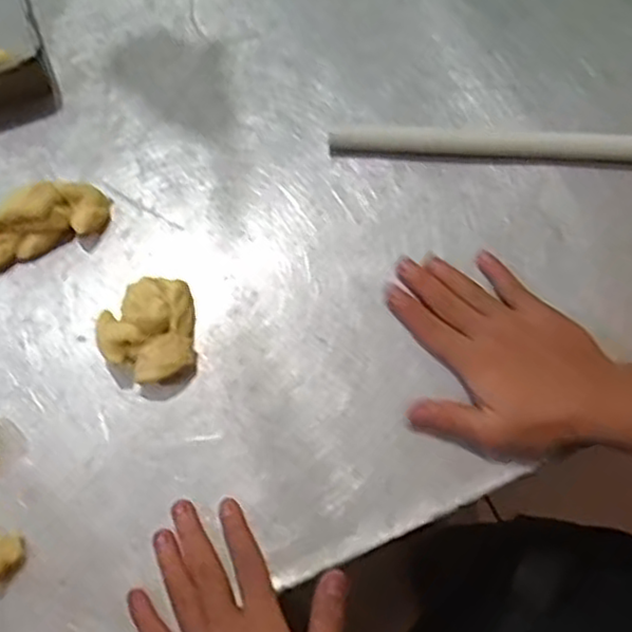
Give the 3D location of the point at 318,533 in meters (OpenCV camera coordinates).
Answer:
(0.001, 0.141, 0.486)

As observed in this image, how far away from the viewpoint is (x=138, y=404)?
0.499 meters

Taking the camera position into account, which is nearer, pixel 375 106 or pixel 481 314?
pixel 481 314

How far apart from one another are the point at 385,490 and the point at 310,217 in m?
0.206

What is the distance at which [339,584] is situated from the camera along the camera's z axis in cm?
45.8

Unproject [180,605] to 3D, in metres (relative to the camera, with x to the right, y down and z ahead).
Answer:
(-0.085, 0.178, 0.461)

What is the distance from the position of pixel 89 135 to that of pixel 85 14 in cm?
11.5

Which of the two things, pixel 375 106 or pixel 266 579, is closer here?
pixel 266 579

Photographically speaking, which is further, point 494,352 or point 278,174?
point 278,174

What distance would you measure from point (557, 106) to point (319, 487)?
35.0 cm

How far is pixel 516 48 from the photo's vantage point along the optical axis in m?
0.592

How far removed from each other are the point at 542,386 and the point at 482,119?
0.745ft

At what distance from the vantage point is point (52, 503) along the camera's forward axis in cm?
48.0

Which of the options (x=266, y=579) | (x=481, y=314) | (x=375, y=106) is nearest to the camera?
(x=266, y=579)

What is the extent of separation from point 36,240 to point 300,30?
0.279 m

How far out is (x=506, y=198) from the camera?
1.834 feet

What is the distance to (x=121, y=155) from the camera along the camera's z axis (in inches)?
21.74

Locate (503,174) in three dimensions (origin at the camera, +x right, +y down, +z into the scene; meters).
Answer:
(0.146, -0.111, 0.561)

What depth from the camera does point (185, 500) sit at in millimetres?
479

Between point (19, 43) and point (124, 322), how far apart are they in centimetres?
26.2

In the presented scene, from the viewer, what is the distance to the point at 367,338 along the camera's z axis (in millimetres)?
527

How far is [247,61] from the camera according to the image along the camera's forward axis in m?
0.580

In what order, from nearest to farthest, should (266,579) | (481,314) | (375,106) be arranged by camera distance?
1. (266,579)
2. (481,314)
3. (375,106)
